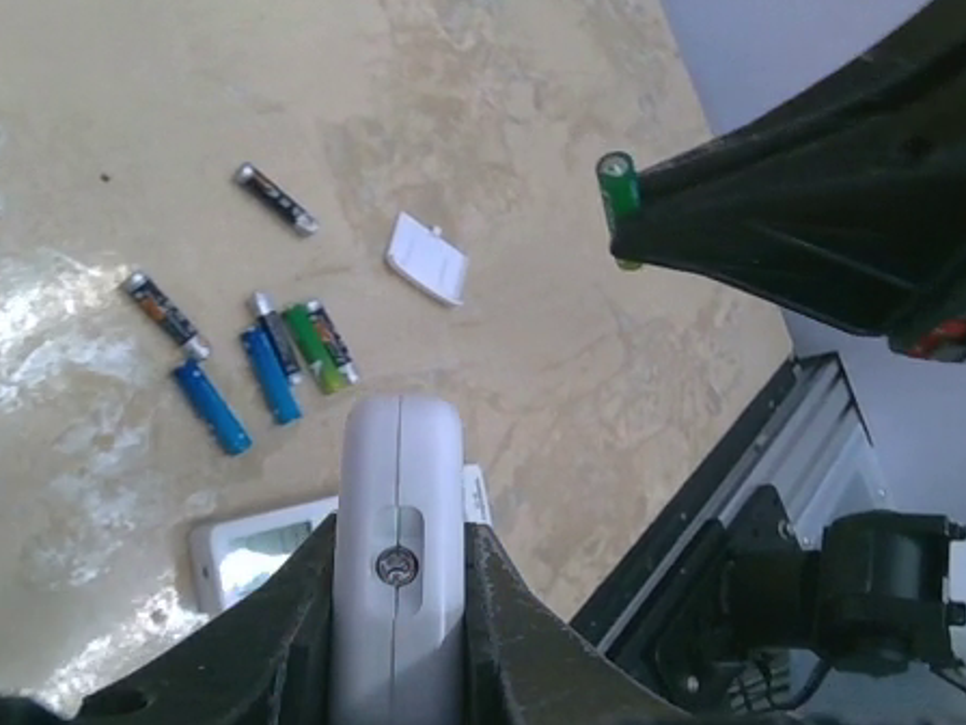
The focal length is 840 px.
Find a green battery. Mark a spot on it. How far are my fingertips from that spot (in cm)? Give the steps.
Where the fingertips would meet: pixel (409, 530), depth ≈ 14.8 cm
Green battery: pixel (328, 378), depth ≈ 37.7 cm
Ahead = object depth - fingertip depth = 37.7 - 14.8 = 22.9 cm
Right of the fingertips ≈ -4.9 cm
Down from the fingertips ≈ -3.0 cm
Distance = sqrt(ahead^2 + right^2 + down^2) = sqrt(22.9^2 + (-4.9)^2 + (-3.0)^2) = 23.6 cm
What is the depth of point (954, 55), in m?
0.182
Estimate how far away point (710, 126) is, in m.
0.709
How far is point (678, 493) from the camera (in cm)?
56.4
